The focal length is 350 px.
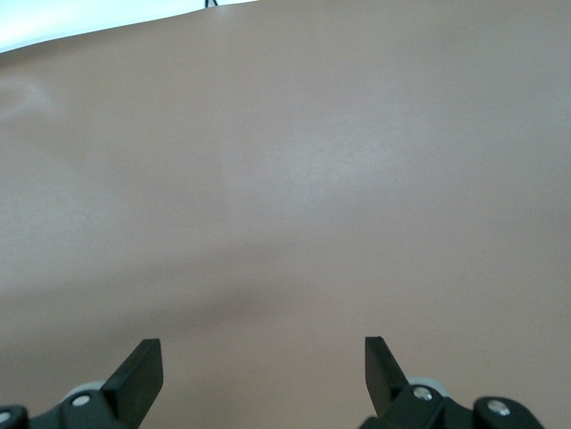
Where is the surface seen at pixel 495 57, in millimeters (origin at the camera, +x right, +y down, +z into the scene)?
(378, -287, 621)

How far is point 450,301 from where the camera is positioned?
639mm

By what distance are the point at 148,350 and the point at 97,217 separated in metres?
0.57

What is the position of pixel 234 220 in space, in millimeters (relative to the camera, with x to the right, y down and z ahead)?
(-97, 8, 629)

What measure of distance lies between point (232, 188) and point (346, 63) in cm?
30.6

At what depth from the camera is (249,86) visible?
2.034 feet

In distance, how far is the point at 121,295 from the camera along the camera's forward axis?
631 mm

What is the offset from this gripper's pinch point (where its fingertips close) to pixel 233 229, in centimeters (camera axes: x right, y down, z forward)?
(-8.8, -3.6, 46.6)

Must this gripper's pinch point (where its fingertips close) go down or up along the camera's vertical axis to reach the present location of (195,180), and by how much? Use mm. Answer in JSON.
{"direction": "up", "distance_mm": 123}

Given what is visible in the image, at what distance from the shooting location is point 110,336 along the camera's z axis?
63.4cm

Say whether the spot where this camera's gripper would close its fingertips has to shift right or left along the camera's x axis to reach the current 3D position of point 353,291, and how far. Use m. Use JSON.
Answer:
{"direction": "right", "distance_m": 0.133}

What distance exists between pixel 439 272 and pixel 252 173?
0.39m

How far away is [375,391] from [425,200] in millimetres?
557

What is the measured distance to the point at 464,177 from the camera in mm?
631

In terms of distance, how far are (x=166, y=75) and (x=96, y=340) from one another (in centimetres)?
50.2

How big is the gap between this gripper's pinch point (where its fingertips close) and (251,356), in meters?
0.52

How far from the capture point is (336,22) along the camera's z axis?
0.62 metres

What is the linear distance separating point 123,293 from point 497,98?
77.2cm

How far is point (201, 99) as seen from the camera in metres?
0.62

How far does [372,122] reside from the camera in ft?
2.05

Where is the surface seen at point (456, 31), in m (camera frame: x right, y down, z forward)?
(0.305, -0.333, 0.619)

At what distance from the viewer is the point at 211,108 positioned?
2.036 ft
